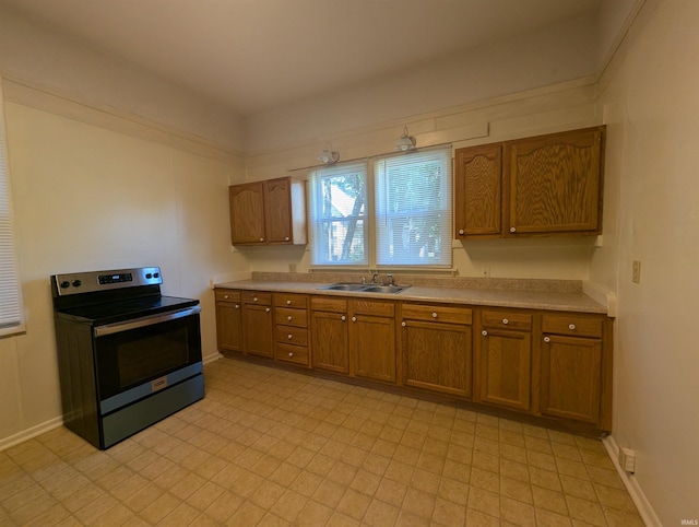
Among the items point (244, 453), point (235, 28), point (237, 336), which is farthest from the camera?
point (237, 336)

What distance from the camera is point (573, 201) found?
2.20 m

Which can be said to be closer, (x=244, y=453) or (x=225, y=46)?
(x=244, y=453)

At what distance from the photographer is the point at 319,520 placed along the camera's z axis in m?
1.49

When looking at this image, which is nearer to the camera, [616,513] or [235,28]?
[616,513]

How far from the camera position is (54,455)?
6.62 feet

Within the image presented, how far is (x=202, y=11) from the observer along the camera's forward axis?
2180mm

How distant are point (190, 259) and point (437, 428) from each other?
3.01 m

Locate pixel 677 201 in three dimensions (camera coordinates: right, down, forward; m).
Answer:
(1.37, -0.26, 1.25)

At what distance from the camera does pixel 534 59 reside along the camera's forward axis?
2520mm

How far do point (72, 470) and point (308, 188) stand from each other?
3.11m

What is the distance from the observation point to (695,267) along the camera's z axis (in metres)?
1.13

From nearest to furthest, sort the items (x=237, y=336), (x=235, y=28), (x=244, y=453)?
(x=244, y=453) → (x=235, y=28) → (x=237, y=336)

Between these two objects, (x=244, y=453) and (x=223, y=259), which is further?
(x=223, y=259)

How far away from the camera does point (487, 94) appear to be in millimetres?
2707

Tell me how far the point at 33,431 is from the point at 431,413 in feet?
9.92

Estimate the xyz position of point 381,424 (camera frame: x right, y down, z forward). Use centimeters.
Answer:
(25, 124, 229)

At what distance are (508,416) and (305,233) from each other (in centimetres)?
272

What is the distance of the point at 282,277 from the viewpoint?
3916 millimetres

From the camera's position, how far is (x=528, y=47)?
2533mm

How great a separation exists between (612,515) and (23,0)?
15.4 ft

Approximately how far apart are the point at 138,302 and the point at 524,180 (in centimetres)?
340

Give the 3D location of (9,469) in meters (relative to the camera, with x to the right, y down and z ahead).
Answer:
(-2.15, 1.30, 1.89)
